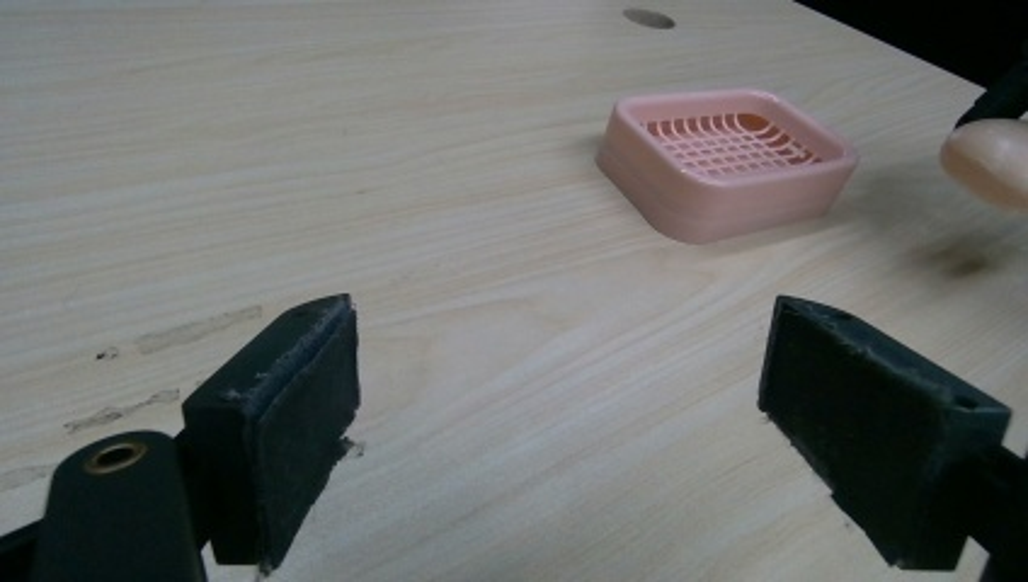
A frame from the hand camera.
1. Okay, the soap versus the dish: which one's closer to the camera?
soap
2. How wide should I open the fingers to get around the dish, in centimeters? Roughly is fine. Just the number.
13
